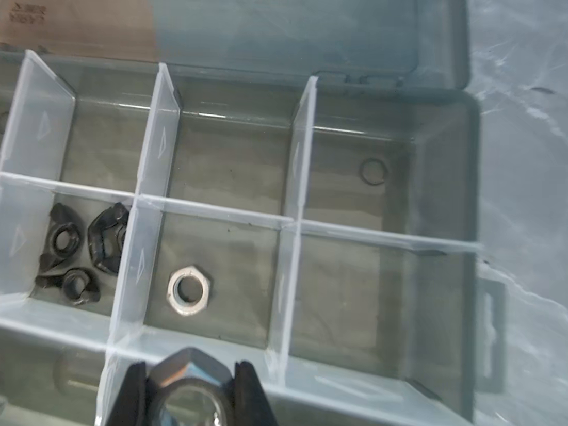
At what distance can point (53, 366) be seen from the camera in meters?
0.18

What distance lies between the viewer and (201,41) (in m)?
0.22

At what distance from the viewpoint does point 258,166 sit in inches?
8.38

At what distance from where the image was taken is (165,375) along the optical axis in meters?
0.08

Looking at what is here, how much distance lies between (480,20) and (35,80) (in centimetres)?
26.5

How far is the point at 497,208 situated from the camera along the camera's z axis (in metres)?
0.23

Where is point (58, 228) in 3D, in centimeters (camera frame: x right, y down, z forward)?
(-13.1, 1.0, 17.9)

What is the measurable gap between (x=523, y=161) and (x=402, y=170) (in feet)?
0.21

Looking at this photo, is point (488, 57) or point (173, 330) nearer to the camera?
point (173, 330)

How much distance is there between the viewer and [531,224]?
23.1 cm

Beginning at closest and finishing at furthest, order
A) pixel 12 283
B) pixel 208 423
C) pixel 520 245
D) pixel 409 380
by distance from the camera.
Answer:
pixel 208 423
pixel 12 283
pixel 409 380
pixel 520 245

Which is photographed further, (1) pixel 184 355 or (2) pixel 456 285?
(2) pixel 456 285

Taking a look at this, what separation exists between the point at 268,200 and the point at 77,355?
0.14 meters

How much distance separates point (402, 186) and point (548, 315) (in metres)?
0.09

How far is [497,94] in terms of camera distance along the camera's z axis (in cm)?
23.8

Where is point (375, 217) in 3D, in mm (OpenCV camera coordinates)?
(48, 1, 219)

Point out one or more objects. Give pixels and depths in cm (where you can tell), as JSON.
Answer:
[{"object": "smoky-grey see-through plastic box", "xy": [459, 184]}, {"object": "shiny silver six-sided nut", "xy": [191, 413], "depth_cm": 7.9}]

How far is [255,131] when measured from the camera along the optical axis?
0.21m
